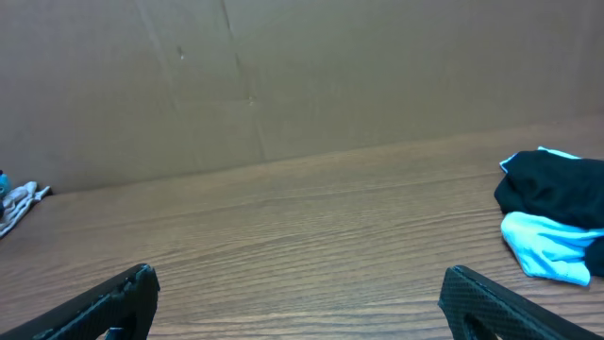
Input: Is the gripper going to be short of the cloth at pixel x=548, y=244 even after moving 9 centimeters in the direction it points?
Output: yes
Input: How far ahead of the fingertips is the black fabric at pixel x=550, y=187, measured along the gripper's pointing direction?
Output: 22.6 centimeters
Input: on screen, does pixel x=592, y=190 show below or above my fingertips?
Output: above
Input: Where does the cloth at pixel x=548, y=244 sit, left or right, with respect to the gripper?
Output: right
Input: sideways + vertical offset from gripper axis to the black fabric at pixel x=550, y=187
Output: right by 27.6 centimeters, down by 8.7 centimeters
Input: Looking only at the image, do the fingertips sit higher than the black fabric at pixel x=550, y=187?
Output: no
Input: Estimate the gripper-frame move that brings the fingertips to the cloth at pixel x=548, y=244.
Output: right by 23.7 centimeters, down by 11.5 centimeters, forward by 16.4 centimeters
